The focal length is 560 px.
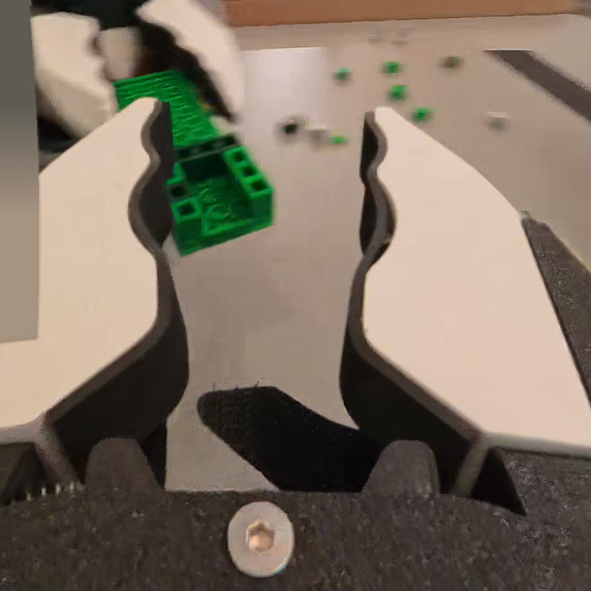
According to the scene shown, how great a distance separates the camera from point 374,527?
0.189 feet

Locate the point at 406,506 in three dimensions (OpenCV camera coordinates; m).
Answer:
(0.010, 0.018, 0.059)

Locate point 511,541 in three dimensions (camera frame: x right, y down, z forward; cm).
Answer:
(1.9, 2.0, 5.8)

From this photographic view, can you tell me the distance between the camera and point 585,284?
0.278 feet

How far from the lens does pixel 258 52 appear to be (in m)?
0.484

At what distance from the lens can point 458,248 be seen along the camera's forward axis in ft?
0.290

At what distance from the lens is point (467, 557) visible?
0.057m

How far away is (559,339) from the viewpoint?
78 millimetres

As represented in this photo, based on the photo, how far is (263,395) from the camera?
0.238m

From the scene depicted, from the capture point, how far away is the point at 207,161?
0.178m

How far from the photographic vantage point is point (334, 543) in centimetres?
5.7
